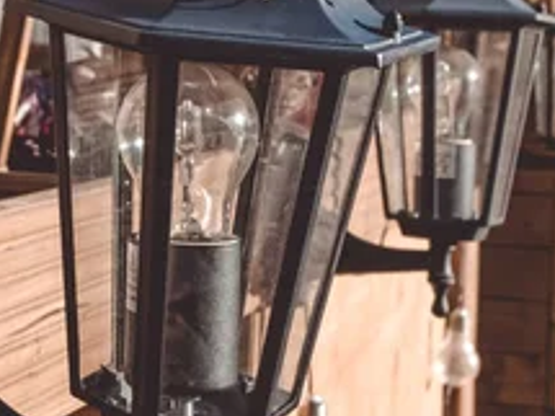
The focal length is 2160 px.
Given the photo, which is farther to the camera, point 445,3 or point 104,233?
point 445,3

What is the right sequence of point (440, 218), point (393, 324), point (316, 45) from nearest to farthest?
1. point (316, 45)
2. point (440, 218)
3. point (393, 324)

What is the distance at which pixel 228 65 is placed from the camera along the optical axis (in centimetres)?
169

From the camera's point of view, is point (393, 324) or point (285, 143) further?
point (393, 324)

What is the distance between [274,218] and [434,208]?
1.52 m

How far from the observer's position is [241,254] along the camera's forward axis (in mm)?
1723

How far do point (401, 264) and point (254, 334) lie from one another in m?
1.30

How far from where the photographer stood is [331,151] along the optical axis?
1.74 meters

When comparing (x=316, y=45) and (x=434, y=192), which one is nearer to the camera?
(x=316, y=45)

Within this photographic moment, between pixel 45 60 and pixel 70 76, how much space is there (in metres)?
4.07

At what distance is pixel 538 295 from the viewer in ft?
25.5

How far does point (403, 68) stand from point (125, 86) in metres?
1.55

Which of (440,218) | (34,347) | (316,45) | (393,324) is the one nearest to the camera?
(316,45)

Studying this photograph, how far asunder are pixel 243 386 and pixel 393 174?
5.14 ft

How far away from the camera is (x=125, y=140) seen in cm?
173

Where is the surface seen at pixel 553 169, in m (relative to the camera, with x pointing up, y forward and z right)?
(0.13, 7.26, 0.92)

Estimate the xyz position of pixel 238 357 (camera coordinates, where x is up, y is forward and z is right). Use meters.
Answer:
(-0.12, 1.73, -0.03)

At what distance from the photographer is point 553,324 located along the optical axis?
7.71 metres

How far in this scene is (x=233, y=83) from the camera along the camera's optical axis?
1.70 meters

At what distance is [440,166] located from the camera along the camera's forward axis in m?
3.28

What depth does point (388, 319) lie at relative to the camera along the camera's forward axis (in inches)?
173

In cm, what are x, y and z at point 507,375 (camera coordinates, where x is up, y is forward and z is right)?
(-59, 769, 81)

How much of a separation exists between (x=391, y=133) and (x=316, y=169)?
5.07 feet
